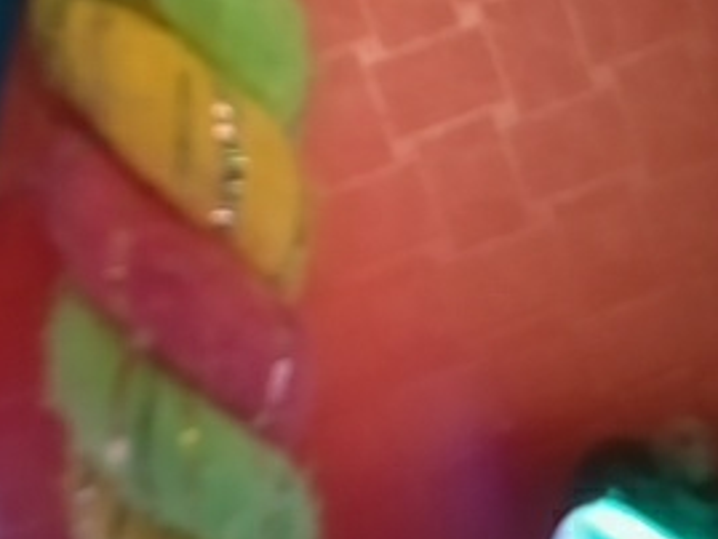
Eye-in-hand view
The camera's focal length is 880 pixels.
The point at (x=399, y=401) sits 0.081 m from the camera.
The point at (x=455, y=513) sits 0.082 m from the camera.
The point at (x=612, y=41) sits 0.084 m from the camera.
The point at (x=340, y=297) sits 0.080 m from the camera.
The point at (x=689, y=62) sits 0.085 m from the camera.
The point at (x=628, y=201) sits 0.084 m from the camera.
